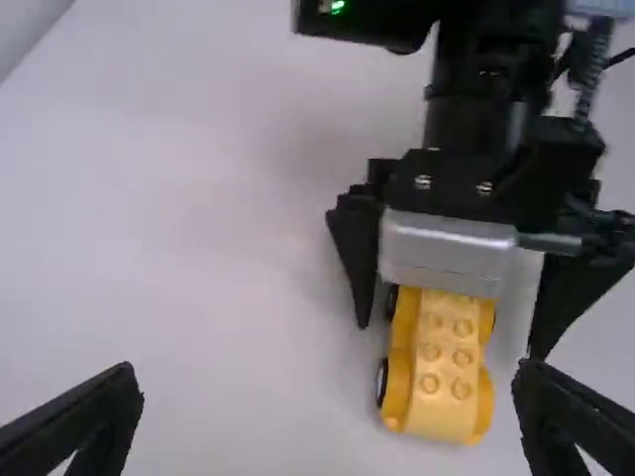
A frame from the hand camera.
what's the real distance the spot at pixel (x=186, y=388) to the car @ (x=440, y=377)
I need it in cm. Number only.
14.4

Do you think the spot at pixel (x=593, y=257) or the spot at pixel (x=37, y=49) is closer to the camera?
spot at pixel (x=593, y=257)

Which is closer to the camera if you compare the spot at pixel (x=404, y=146) and the car @ (x=440, y=377)?
car @ (x=440, y=377)

Is the spot at pixel (x=462, y=363) farther from the camera than the spot at pixel (x=133, y=297), or is it the other way around?
spot at pixel (x=133, y=297)

